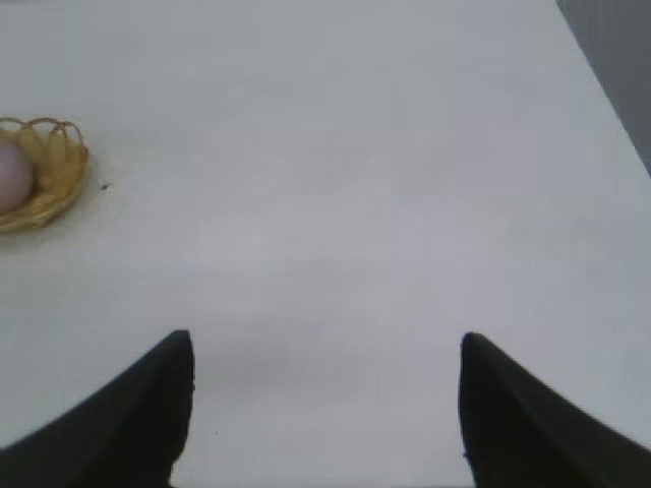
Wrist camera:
Query: For the spot at (219, 313) and the spot at (198, 177), whose distance to the camera is larger?
Result: spot at (198, 177)
Query: Relative to the camera, is the spot at (476, 216) farther off than the spot at (342, 420)?
Result: Yes
Query: Along the viewing direction, how far away is the spot at (51, 223) in mm?
Result: 436
Query: What depth does the camera see the spot at (117, 232) at in mm?
Result: 430
Query: How far into the scene is the spot at (22, 306), counting from the camera in mm?
Result: 389
Query: I need the actual distance from the spot at (476, 216) to the spot at (342, 420), not the on-screen one. Answer in mm.
Result: 203
Query: In three-dimensional space, how far apart are the spot at (51, 223) and the spot at (22, 306) in mm?
Result: 78
